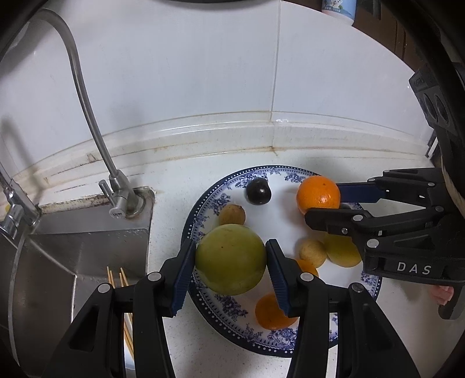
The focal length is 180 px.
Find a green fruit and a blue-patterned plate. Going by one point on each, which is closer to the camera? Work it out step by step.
Green fruit: at (231, 253), depth ≈ 9.5 cm
Blue-patterned plate: at (278, 219), depth ≈ 18.7 cm
Comparison: 9.5 < 18.7
Closer to the camera: green fruit
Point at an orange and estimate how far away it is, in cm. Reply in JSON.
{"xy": [317, 190], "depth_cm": 13.1}
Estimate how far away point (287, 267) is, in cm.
8.3
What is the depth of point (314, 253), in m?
0.141
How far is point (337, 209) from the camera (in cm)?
11.1
